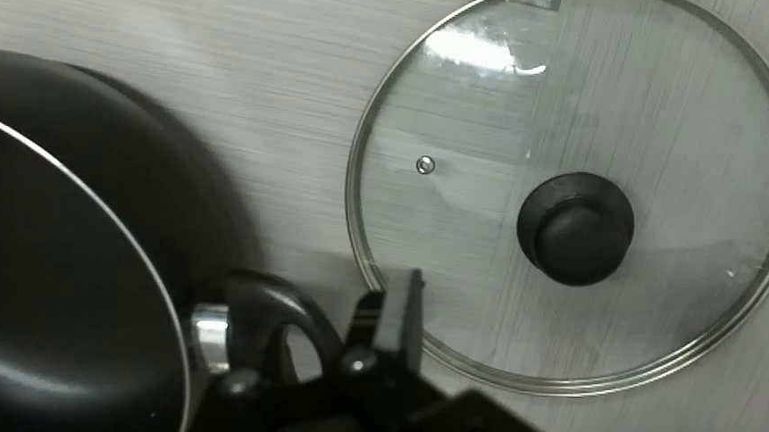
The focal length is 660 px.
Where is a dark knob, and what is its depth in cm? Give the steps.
Pixel: (575, 214)
Edges: (533, 190), (620, 263)
Apparent size = sqrt((620 - 533)^2 + (263 - 190)^2) = 114 px
Real size ≈ 6.0 cm
Depth = focal length * real size / apparent size = 660 * 6.0 / 114 = 34.7 cm
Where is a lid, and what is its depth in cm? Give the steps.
Pixel: (575, 167)
Edges: (438, 23), (714, 343)
Apparent size = sqrt((714 - 438)^2 + (343 - 23)^2) = 423 px
Real size ≈ 25.0 cm
Depth = focal length * real size / apparent size = 660 * 25.0 / 423 = 39.0 cm
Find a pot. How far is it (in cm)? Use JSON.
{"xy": [79, 234], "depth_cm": 39.0}
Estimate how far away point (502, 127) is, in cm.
35.6
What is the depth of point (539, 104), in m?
0.35
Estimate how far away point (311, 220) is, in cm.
38.3
